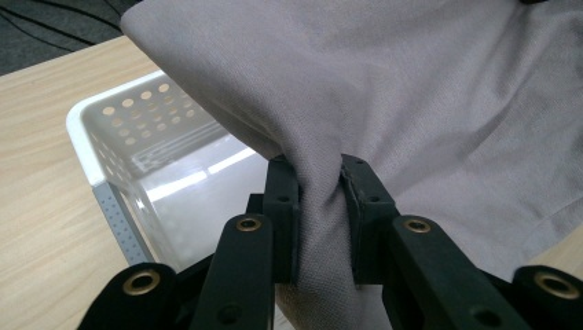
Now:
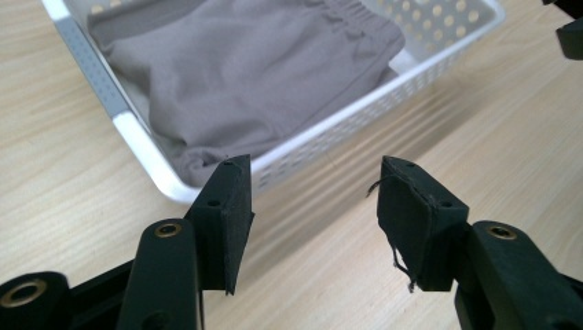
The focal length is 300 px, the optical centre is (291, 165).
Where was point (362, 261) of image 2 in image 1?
out of view
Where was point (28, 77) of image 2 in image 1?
[57, 188]
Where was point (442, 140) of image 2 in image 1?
hidden
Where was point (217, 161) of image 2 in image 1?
hidden
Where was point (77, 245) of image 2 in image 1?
out of view
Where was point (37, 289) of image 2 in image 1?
on the gripper
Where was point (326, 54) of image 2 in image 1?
hidden
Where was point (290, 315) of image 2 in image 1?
out of view
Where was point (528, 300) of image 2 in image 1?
on the gripper
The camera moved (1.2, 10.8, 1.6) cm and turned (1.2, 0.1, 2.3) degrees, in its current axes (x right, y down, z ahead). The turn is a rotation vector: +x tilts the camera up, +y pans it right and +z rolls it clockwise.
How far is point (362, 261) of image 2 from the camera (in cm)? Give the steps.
In image 1: out of view, so can't triangulate
Depth ≈ 22.4 cm
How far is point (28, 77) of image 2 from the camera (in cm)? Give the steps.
In image 1: (57, 188)
Lens distortion: small
Without the rotation = (57, 188) rotated by (-1.2, -0.1, -2.3) degrees = (57, 204)
Parallax in y = 204 − 77 = 127 px
Pixels from centre = 204 − 165 = 39 px
Depth = (focal length × move down − pixels from centre × move ahead) / parallax = (300 × 10.8 − 39 × 1.6) / 127 = (3240 − 62.4) / 127 = 3177.6 / 127 = 25.0 cm
